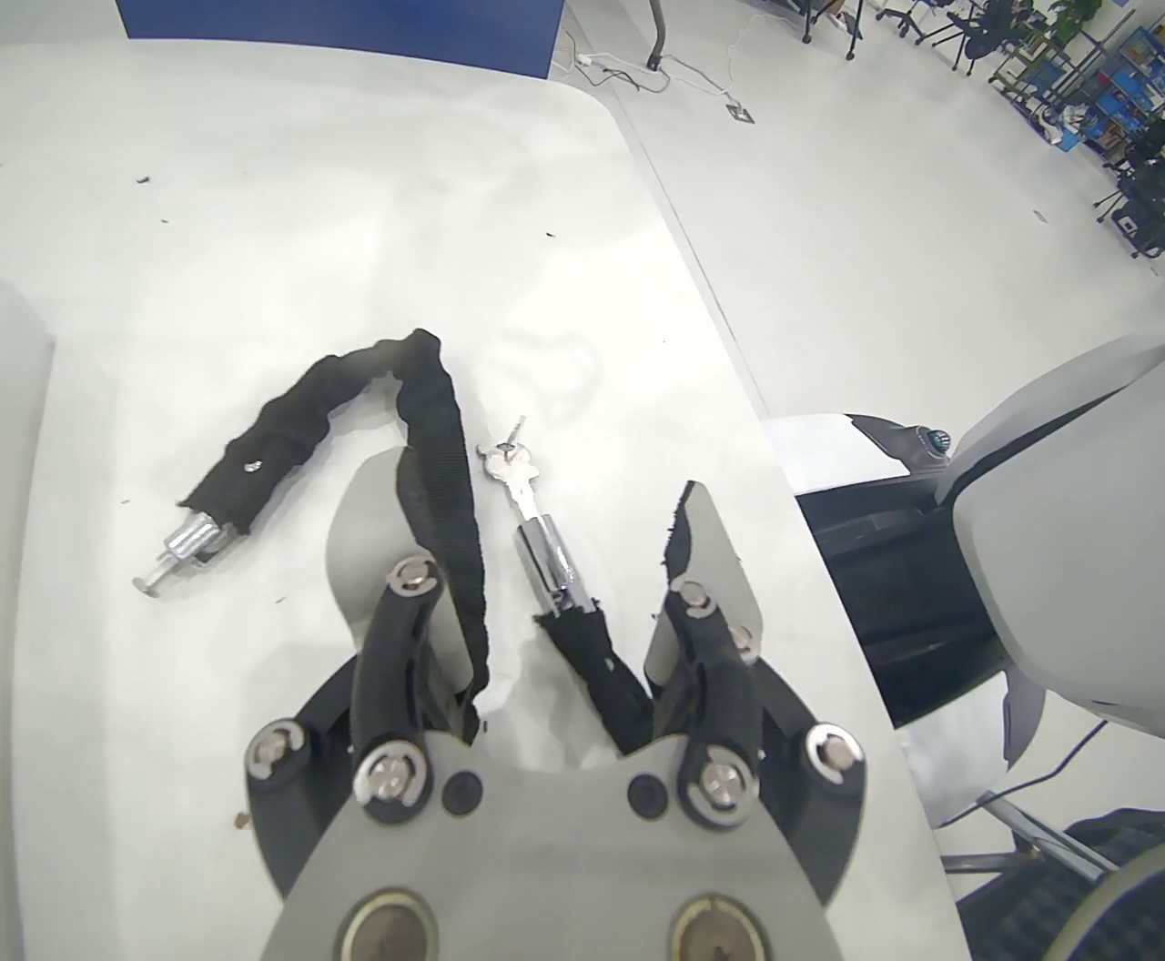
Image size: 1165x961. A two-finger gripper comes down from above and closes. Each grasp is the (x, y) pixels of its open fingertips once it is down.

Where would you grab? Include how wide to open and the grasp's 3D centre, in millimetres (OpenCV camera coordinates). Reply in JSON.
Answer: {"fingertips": [[532, 655], [618, 599]], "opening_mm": 48, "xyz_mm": [9, 60, 193]}

